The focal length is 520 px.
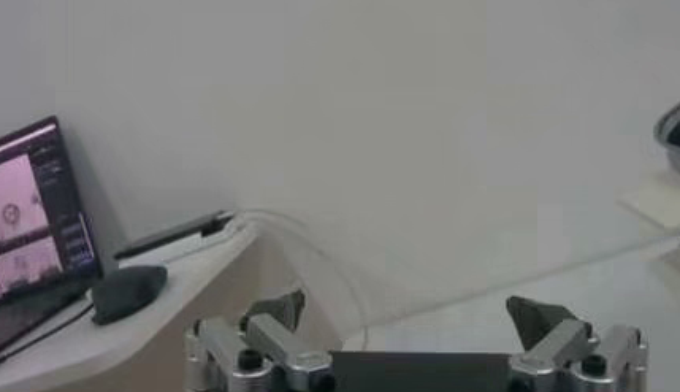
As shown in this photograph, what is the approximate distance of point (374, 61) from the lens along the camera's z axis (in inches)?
27.57

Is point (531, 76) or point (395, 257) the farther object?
point (395, 257)

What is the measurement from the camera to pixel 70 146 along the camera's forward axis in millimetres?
850

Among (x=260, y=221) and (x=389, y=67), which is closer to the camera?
(x=389, y=67)

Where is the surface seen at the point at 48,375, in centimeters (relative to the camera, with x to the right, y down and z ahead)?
(-25.4, 15.6, 48.2)

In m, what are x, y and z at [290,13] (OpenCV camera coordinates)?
(-0.066, -0.248, 0.713)

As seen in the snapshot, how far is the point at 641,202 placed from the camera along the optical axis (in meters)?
0.339

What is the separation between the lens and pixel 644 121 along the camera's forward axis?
0.633 metres

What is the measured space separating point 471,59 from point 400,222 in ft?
0.802

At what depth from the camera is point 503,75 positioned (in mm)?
663

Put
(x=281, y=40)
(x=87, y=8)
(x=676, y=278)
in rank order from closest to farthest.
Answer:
(x=676, y=278), (x=281, y=40), (x=87, y=8)

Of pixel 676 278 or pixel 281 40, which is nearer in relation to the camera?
pixel 676 278

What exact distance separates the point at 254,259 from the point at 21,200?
0.376 metres

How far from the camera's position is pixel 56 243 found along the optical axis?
83.7 centimetres

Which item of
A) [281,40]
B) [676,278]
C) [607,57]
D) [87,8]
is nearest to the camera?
[676,278]

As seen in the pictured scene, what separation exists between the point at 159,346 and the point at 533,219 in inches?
24.63

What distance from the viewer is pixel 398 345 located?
2.297ft

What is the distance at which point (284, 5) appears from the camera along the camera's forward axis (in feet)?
2.341

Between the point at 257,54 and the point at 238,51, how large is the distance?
0.028 m

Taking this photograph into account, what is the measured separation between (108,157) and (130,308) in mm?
362

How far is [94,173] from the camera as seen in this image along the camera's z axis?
2.794 feet

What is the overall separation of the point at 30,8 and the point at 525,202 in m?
0.777

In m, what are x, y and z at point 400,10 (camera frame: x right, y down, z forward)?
(0.080, -0.244, 0.677)
